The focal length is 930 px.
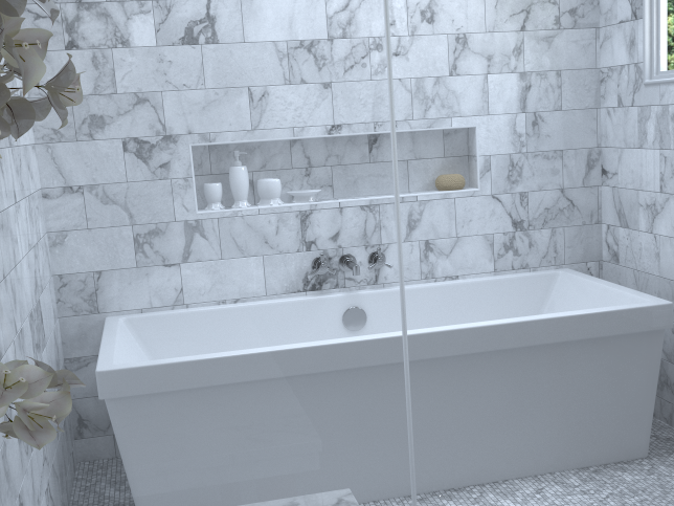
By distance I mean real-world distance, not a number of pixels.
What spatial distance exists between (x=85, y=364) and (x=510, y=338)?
244 centimetres

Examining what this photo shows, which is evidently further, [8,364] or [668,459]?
[668,459]

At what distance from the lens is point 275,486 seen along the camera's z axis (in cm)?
429

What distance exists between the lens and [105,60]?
569 centimetres

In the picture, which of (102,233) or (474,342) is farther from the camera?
(102,233)

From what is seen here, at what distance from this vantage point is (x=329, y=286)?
207 inches

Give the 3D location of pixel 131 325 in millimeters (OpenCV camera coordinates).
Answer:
(-1155, 409, 5269)

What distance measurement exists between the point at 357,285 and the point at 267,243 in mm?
576

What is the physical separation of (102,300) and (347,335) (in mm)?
1437

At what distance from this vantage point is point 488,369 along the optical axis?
4333 millimetres

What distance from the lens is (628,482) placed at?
4056mm

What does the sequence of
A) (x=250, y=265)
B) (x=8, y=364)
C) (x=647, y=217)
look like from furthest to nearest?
(x=250, y=265), (x=647, y=217), (x=8, y=364)

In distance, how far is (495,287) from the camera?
16.9 ft

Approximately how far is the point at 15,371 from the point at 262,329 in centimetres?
439

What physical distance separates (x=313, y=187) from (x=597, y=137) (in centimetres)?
170

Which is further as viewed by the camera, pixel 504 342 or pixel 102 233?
pixel 102 233

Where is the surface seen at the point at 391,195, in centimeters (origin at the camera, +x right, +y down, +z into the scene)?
(32, -33, 539)

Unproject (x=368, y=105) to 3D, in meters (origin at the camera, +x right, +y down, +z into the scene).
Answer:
(0.19, -0.87, 5.53)

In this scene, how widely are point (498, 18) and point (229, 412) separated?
2896mm

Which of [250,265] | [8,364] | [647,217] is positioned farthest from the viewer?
[250,265]

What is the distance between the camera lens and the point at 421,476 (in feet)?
13.8

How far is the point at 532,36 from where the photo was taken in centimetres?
561

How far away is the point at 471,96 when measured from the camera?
217 inches
